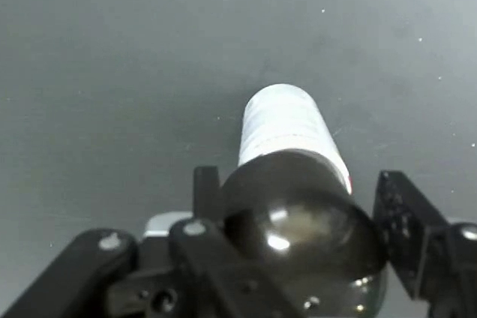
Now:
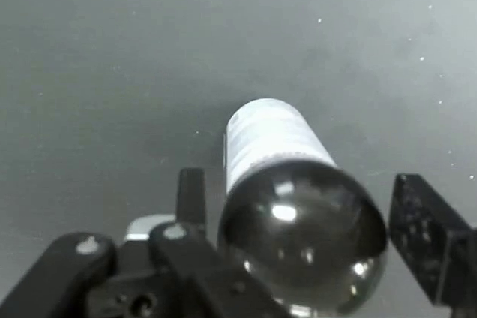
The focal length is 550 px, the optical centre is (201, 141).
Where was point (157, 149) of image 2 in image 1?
[183, 135]
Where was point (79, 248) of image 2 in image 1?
on the gripper
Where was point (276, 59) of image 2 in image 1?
[285, 48]
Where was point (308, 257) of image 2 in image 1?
moved
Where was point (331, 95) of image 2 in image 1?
[338, 78]
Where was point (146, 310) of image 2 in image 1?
on the gripper
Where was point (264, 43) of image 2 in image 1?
[273, 35]
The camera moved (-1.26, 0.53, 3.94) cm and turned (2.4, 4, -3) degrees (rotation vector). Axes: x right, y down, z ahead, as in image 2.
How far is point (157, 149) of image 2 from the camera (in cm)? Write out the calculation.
Match in image 1: (183, 135)
Lens distortion: small
With the camera's turn undone = (183, 135) rotated by (-2.4, -4, 3) degrees = (144, 156)
Parallax in x = 144 - 157 = -13 px
Pixels from centre = 144 - 201 = -57 px
Depth = (focal length * move right - pixels from centre * move ahead) / parallax = (550 * (-1.26) - (-57) * 3.94) / (-13) = (-693 - (-224.58)) / (-13) = -468.42 / (-13) = 36.0 cm
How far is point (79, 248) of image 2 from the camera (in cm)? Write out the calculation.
Match in image 1: it moves with the camera, so can't triangulate
Depth by eye ≈ 11.2 cm
